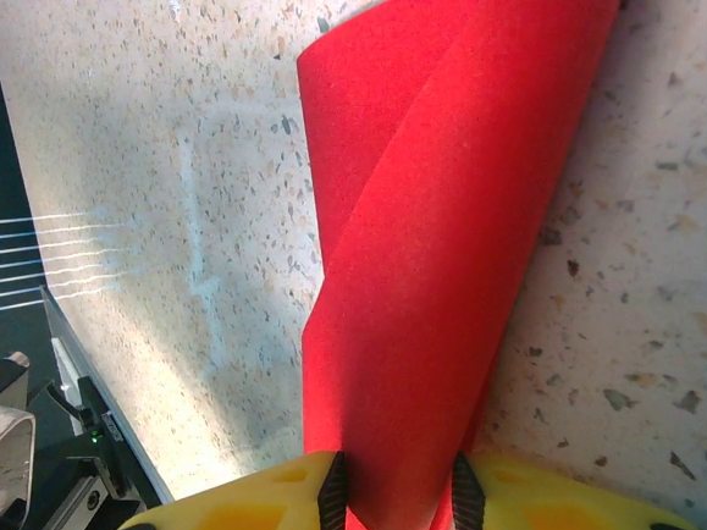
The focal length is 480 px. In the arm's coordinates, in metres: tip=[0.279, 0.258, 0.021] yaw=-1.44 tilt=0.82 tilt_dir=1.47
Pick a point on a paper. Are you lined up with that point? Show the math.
Paper: at (427, 244)
Spot straight below the gripper: (399, 475)
Error right in the picture ≈ 0.011 m
Error up in the picture ≈ 0.048 m
Picture right, in the arm's axes = (cos(yaw), sin(yaw)) = (cos(-1.44), sin(-1.44)) = (0.130, -0.991)
Picture up, in the arm's axes = (-sin(yaw), cos(yaw)) = (0.991, 0.130)
Move = error right × picture right + error up × picture up = 0.011 × (0.130, -0.991) + 0.048 × (0.991, 0.130) = (0.049, -0.005) m
Goal = tip + move = (0.279, 0.258) + (0.049, -0.005) = (0.328, 0.253) m
Distance to move = √(0.049² + (-0.005)²) = 0.049 m
Lined up (within 0.02 m)? 0.049 ≥ 0.02, so no
